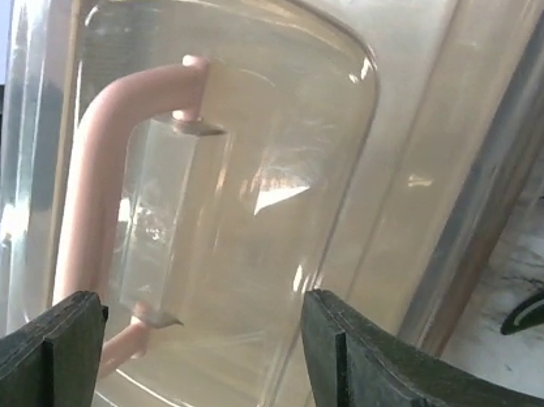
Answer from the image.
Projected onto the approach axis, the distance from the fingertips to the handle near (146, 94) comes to 0.056 m.
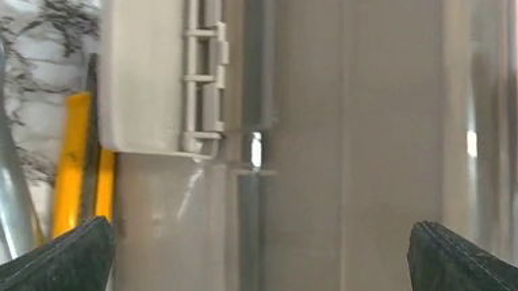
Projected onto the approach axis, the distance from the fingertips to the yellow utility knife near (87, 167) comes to 0.099 m.
